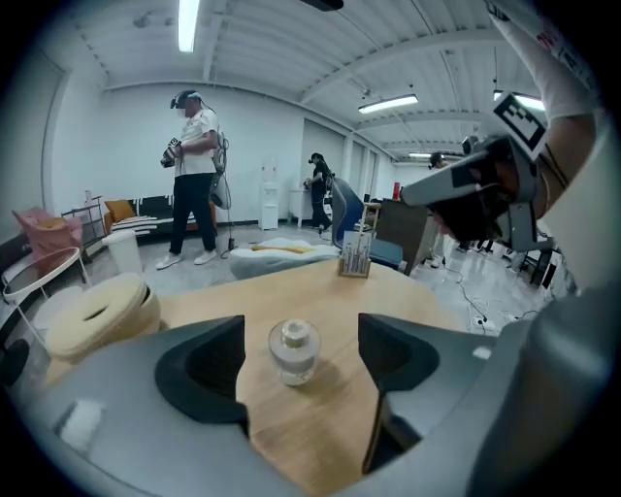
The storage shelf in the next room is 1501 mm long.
Could you work out the distance between pixel column 346, row 357 and the person at column 196, row 176? No need to be exact. Answer in a sentence.
It's about 154 cm.
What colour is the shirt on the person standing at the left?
The shirt is white.
Is the person at column 196, row 176 less than 160 cm out from the lens?
yes
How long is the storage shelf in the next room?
The storage shelf is 1501 mm long.
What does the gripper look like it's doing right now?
It seems to be lining up to grasp the small clear glass container between its jaws.
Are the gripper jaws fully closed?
No, they're open.
